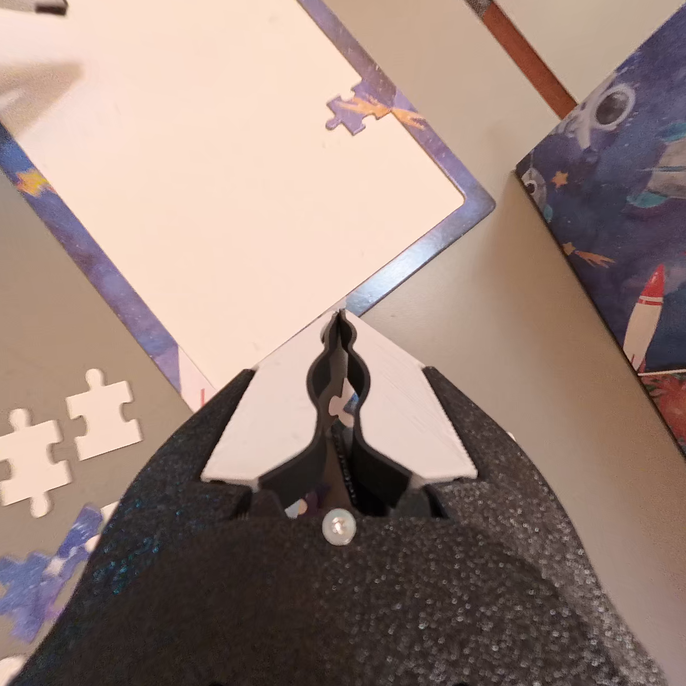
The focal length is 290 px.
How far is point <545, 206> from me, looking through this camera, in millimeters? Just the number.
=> 181
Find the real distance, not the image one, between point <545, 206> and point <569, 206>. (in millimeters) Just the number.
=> 14
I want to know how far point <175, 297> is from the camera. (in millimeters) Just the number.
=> 155
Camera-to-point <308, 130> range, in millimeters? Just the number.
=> 177
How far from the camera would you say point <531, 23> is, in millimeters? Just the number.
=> 206
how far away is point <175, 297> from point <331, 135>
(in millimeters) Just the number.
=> 135
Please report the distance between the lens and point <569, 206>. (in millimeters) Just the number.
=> 169
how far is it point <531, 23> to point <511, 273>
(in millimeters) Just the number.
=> 190
